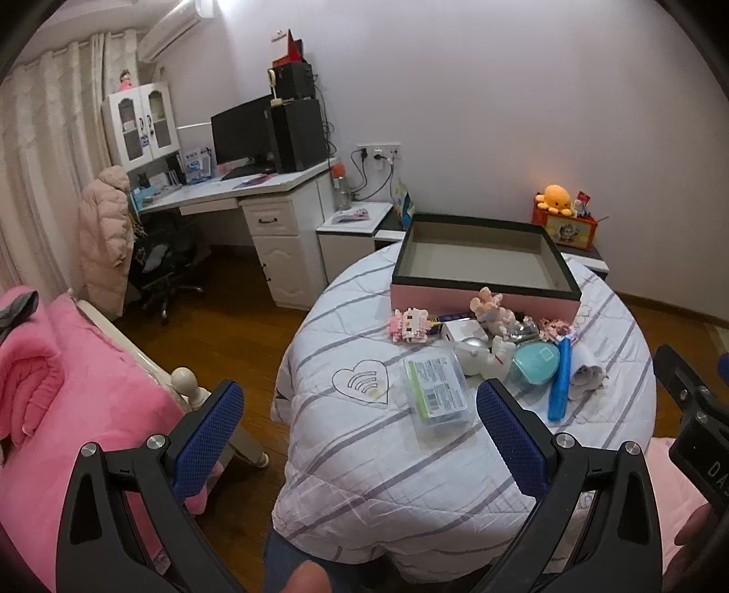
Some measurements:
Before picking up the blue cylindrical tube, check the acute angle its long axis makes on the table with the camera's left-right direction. 65°
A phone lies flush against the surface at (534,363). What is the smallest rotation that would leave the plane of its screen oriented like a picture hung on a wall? 84°
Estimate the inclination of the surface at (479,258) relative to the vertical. 89°
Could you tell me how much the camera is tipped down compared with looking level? 38°
